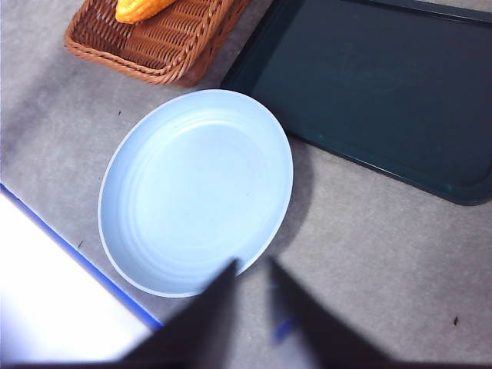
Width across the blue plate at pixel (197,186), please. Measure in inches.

About 7.5 inches across.

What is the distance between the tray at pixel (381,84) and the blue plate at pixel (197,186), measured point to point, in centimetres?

About 19.3 centimetres apart.

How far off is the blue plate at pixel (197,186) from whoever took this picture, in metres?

0.341 metres.

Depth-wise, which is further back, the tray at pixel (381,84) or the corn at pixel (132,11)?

The farther one is the corn.

